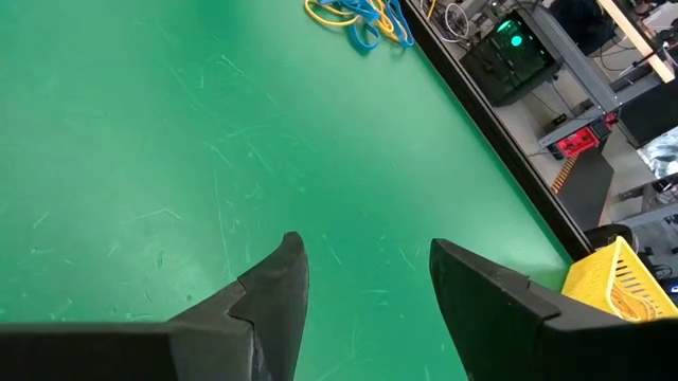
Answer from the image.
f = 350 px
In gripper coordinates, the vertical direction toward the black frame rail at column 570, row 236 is down.
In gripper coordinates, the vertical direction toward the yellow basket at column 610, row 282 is down.
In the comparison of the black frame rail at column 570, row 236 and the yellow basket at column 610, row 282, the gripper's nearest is the yellow basket.
